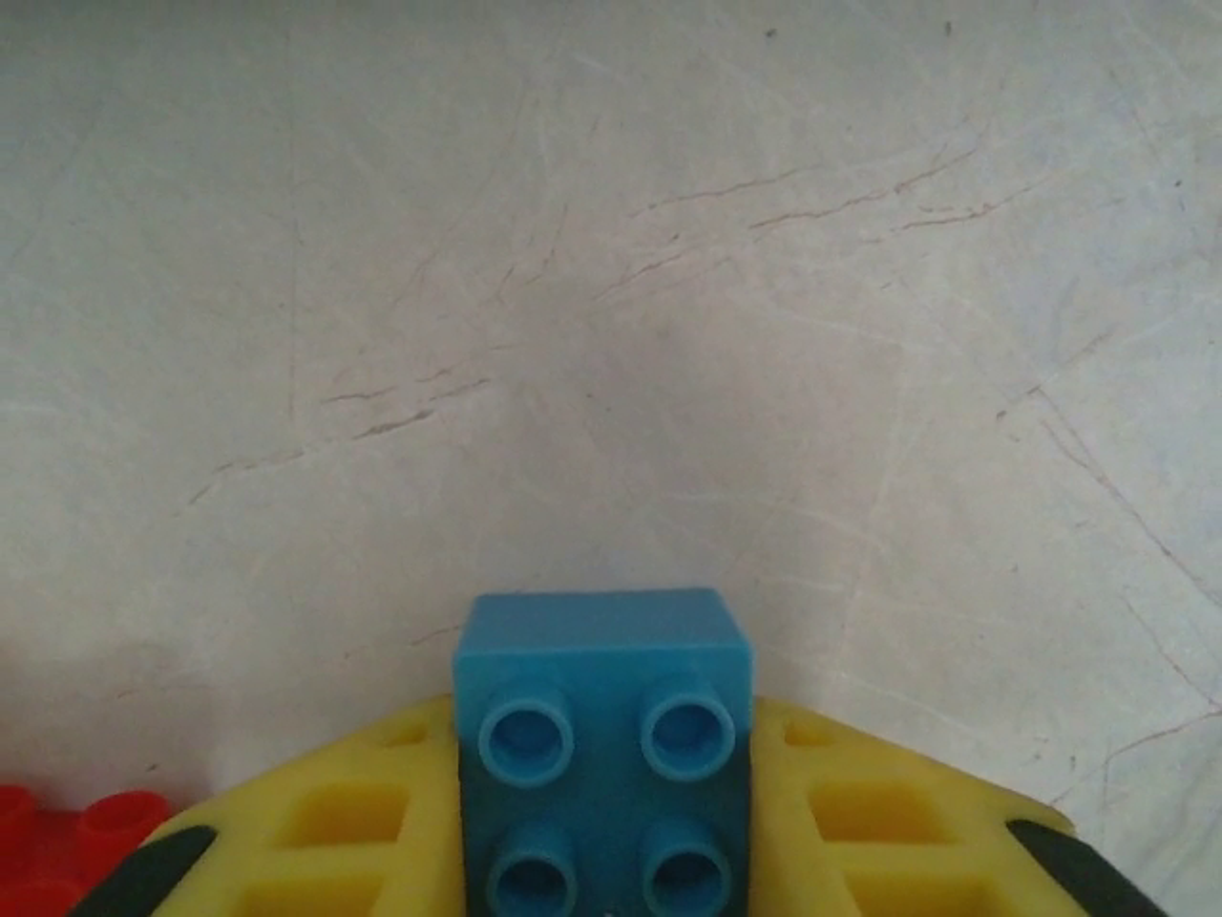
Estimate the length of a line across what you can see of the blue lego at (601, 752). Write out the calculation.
Physical size ~ 3.0 cm
Edge pixels: (461, 752), (747, 752)
Size in the image = 747 - 461 = 286 px
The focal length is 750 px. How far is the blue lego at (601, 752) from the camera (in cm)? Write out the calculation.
Distance from the camera = focal length * physical size / size in the image = 750 * 3.0 / 286 = 7.9 cm
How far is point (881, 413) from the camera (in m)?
0.095
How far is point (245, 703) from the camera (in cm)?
9.6
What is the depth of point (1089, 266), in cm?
9.3
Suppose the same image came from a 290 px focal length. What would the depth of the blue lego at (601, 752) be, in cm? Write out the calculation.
Distance from the camera = focal length * physical size / size in the image = 290 * 3.0 / 286 = 3.0 cm
